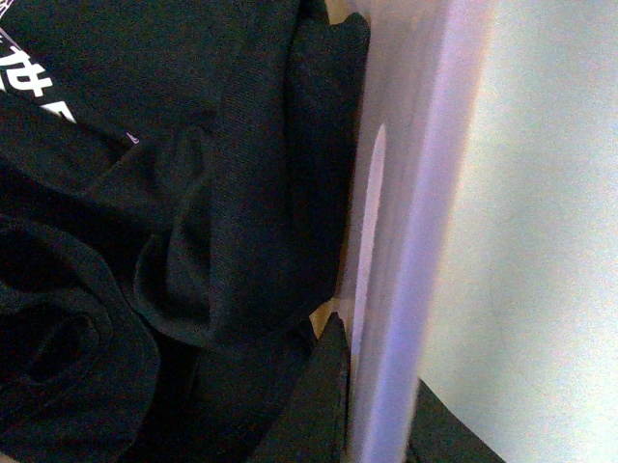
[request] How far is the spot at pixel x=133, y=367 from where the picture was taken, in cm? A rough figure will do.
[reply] 18 cm.
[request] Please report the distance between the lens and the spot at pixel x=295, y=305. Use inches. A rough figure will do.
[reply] 5 in.
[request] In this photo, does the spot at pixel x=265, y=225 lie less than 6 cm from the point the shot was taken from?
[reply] No.
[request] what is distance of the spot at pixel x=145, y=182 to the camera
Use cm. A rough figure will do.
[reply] 17 cm.
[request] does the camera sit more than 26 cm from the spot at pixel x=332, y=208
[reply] No.
